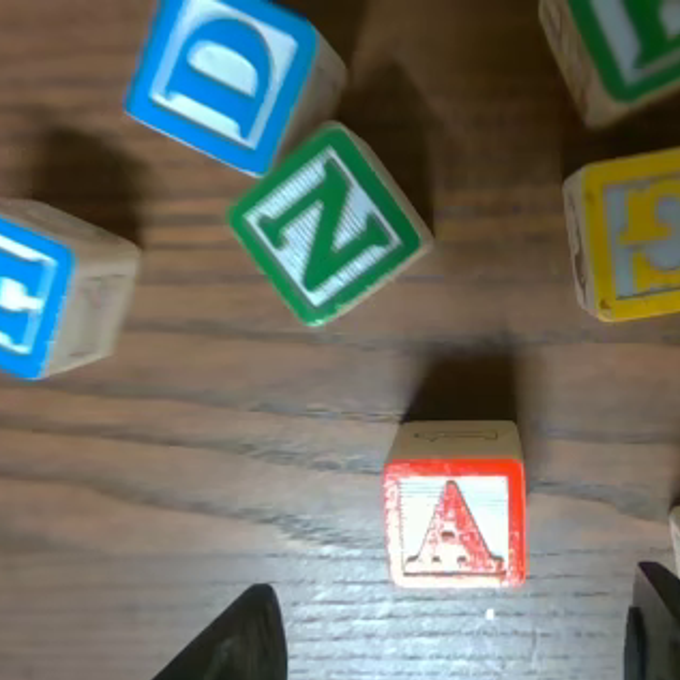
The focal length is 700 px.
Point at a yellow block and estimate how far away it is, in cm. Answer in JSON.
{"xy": [674, 288], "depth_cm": 13.4}
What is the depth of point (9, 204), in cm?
14.9
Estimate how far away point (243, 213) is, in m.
0.136
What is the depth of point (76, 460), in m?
0.181
